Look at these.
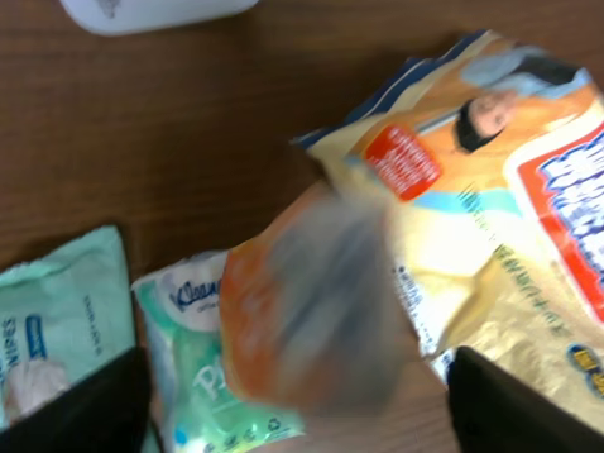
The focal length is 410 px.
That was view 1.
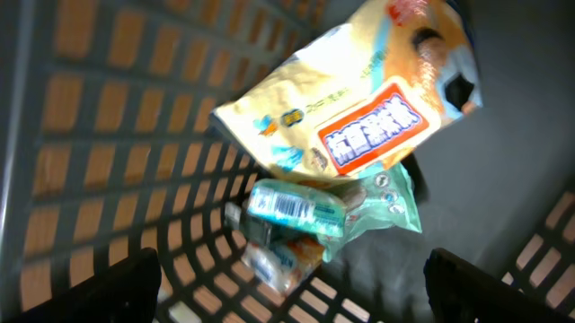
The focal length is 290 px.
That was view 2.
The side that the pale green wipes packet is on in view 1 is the left.
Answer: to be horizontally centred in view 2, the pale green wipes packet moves left.
